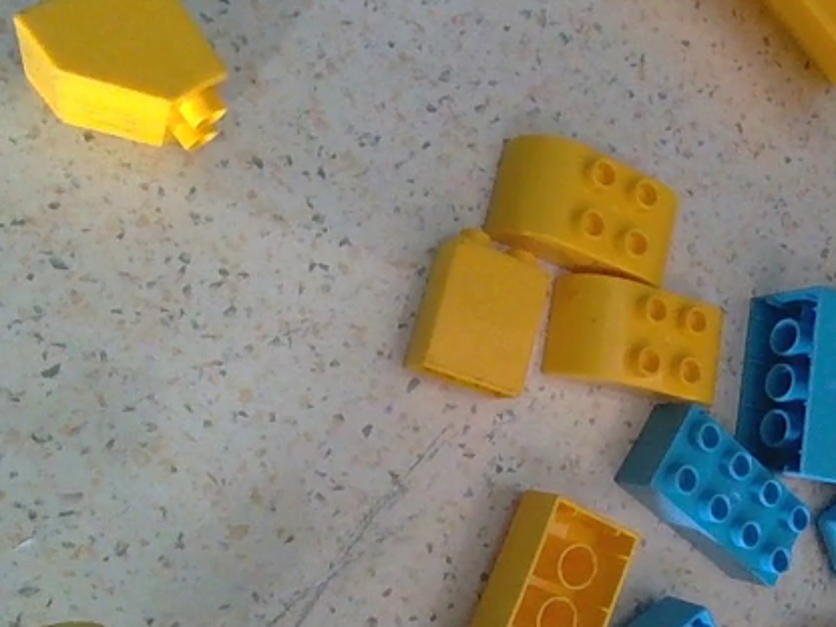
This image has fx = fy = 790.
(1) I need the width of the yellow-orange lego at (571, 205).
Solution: 3.5 cm.
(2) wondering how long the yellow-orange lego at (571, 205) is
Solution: 5.8 cm.
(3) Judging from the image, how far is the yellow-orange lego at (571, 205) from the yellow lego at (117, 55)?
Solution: 12.3 cm.
